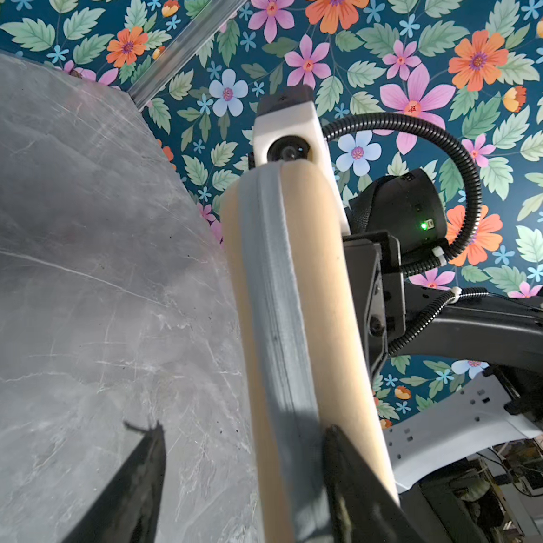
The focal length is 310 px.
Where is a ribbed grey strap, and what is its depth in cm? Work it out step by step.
Position in the image: (278, 325)
Edges: (258, 358), (306, 350)
Size in pixels = √((306 − 258)² + (358 − 350)²) = 49 px
Actual size ≈ 1.5 cm
Depth = focal length × actual size ÷ size in pixels = 310 × 1.5 ÷ 49 = 9.5 cm
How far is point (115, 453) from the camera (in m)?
0.30
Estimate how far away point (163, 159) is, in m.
0.68
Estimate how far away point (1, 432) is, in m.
0.24
